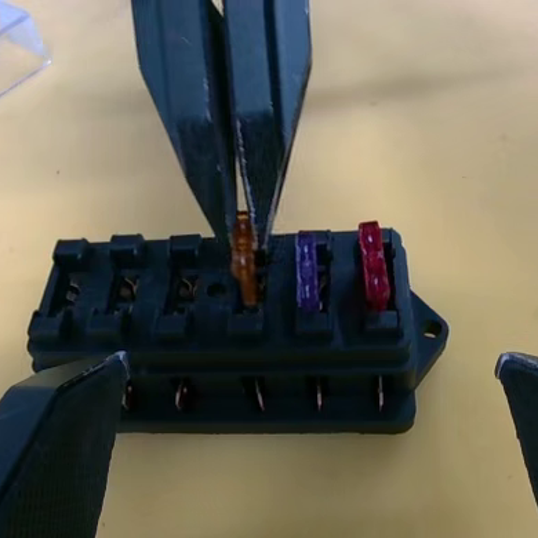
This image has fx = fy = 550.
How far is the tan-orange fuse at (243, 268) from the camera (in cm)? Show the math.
Physical span ≈ 2.1 cm
Edges: (240, 211), (246, 305)
Apparent span = √((246 - 240)² + (305 - 211)²) = 94 px
Depth = focal length · physical span / apparent span = 550 · 2.1 / 94 = 12.3 cm
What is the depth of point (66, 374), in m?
0.082
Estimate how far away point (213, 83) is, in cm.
11.1
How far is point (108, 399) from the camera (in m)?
0.090
